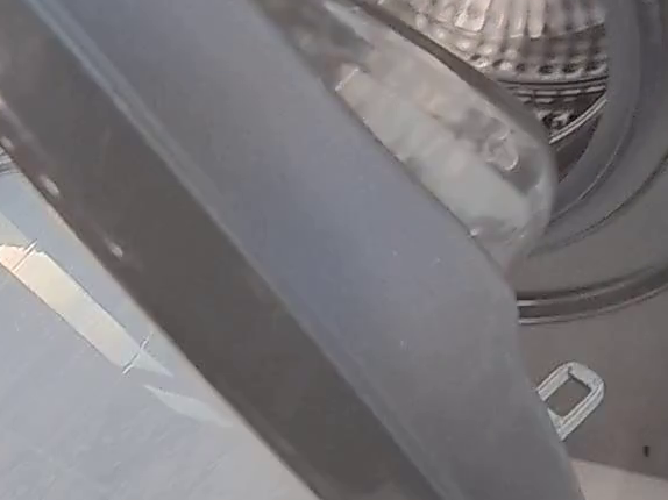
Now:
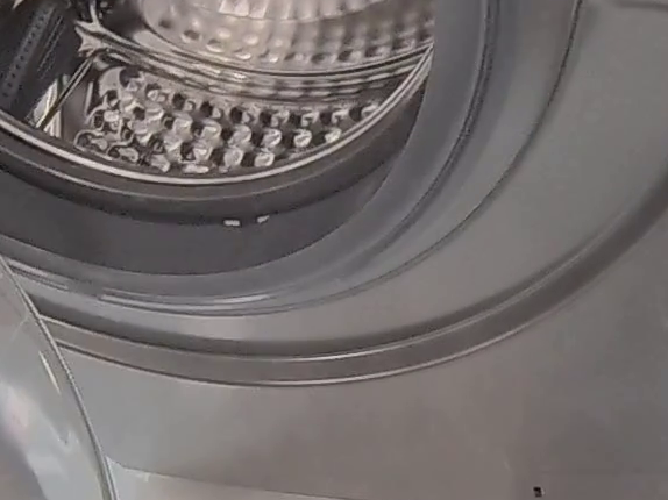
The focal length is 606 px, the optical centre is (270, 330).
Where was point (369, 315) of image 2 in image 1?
[539, 273]
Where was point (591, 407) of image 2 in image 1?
out of view
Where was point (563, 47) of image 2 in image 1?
out of view
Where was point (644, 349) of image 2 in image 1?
out of view
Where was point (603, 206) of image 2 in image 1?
out of view
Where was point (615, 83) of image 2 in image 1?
out of view
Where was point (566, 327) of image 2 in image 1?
out of view
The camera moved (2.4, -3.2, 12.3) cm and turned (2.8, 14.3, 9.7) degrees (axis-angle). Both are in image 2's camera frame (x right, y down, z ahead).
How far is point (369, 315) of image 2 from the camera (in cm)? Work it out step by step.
Match in image 1: (539, 273)
Lens distortion: too large to triangulate
Depth ≈ 27.9 cm
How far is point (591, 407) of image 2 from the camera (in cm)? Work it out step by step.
Match in image 1: out of view, so can't triangulate
Depth ≈ 28.4 cm
